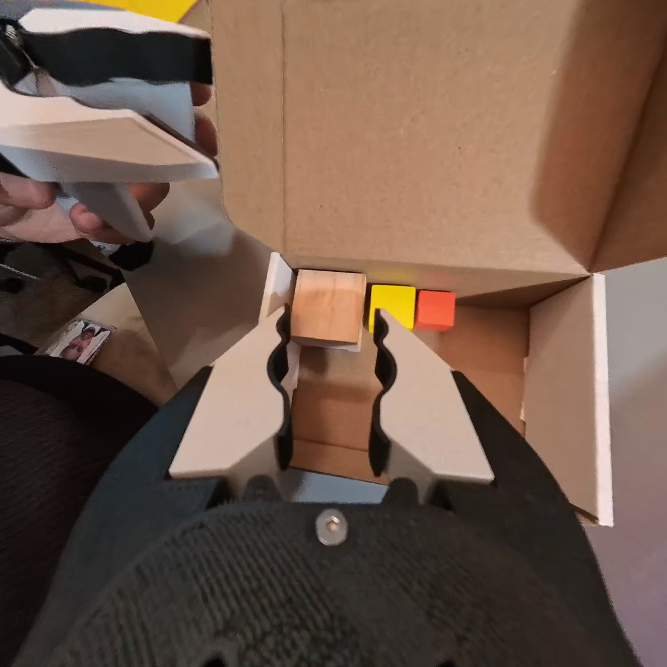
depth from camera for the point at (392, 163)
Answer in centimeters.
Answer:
The distance between the lens and the point at (392, 163) is 12.1 centimeters.
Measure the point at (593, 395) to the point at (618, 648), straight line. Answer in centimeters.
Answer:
The actual distance between the point at (593, 395) and the point at (618, 648) is close to 10.4 centimeters.
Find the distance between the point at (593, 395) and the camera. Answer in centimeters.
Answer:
The depth of the point at (593, 395) is 11.7 centimeters.
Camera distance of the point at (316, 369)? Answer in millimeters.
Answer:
From the viewpoint of this photo, the point at (316, 369) is 188 millimeters away.
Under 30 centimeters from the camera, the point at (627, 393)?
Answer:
Yes
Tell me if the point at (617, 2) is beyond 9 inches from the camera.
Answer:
No
